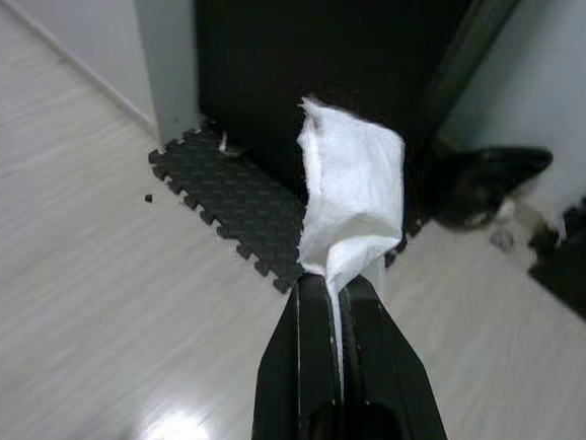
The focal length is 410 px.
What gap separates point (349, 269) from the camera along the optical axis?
3.64 inches

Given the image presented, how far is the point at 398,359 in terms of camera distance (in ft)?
0.24

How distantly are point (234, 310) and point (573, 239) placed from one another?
2.397 ft

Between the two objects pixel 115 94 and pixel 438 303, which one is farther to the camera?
pixel 115 94

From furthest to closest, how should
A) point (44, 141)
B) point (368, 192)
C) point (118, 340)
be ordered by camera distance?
1. point (44, 141)
2. point (118, 340)
3. point (368, 192)

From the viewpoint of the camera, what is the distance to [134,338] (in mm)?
788

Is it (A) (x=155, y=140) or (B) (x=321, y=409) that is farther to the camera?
(A) (x=155, y=140)

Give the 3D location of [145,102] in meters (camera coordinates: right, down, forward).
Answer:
(-0.352, -0.279, 0.978)

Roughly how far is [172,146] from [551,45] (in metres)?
0.84

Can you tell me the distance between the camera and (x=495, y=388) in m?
0.83

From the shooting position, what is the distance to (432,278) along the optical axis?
921 mm

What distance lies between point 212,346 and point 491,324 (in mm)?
600

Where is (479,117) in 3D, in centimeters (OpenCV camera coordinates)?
(44.1, -24.4, 96.6)

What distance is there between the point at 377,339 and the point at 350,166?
1.67 inches

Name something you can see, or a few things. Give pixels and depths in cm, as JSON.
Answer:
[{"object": "pale wood-look floor", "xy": [92, 319], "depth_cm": 79.4}, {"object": "crumpled white tissue", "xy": [350, 201], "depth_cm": 9.4}]

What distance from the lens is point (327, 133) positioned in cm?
10.5

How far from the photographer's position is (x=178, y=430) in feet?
2.34

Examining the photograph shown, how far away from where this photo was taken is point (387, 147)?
0.11 m
